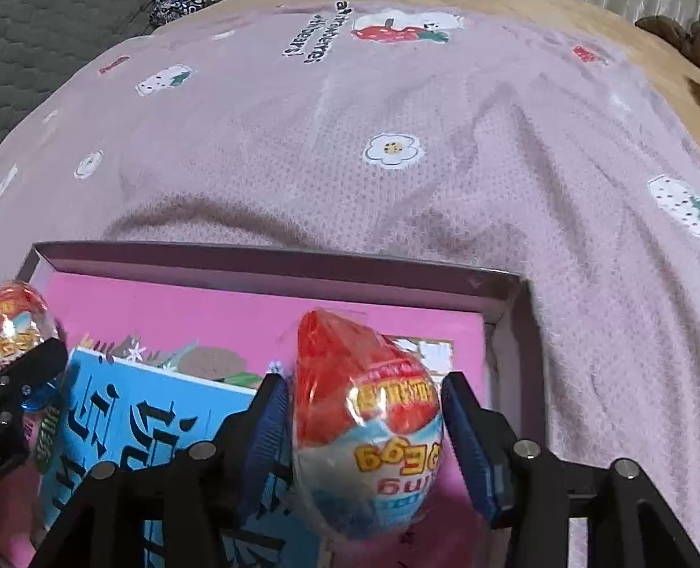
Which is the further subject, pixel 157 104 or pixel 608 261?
pixel 157 104

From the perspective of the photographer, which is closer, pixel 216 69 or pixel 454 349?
pixel 454 349

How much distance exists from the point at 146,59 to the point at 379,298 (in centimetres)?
51.8

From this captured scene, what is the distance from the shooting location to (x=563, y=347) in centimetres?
13.9

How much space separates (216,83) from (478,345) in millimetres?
329

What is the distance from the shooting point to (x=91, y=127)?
29.0 centimetres

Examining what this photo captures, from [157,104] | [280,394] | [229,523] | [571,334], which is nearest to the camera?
[229,523]

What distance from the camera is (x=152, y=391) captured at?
0.148 m

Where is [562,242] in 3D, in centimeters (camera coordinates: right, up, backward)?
(11.4, 2.3, -16.7)

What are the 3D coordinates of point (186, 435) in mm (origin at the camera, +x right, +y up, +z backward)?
(-74, -67, -137)

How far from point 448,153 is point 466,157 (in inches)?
0.45

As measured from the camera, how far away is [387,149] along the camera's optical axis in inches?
8.25

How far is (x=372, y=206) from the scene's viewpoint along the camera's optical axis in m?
0.185

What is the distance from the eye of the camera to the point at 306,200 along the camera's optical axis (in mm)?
191

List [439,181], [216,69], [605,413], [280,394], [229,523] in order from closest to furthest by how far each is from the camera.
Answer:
[229,523] → [280,394] → [605,413] → [439,181] → [216,69]

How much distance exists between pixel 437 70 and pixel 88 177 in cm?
32.3

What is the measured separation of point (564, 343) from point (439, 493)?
8.7cm

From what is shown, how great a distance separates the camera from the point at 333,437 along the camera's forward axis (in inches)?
3.33

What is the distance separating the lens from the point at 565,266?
159 millimetres

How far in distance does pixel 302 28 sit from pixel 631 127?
396 mm

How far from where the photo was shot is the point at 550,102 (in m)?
0.238

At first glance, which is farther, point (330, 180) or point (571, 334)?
point (330, 180)

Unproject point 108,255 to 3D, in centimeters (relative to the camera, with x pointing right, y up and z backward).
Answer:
(-14.2, 1.7, -17.3)
